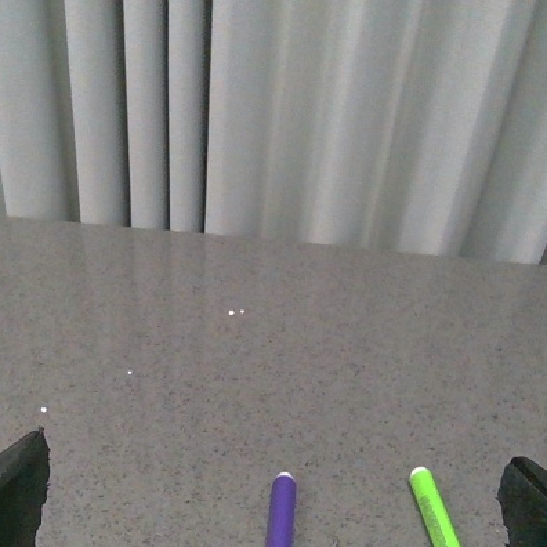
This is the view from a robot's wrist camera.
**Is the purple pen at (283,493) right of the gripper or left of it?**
Right.

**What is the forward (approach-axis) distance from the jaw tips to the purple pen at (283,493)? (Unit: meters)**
About 0.178 m.

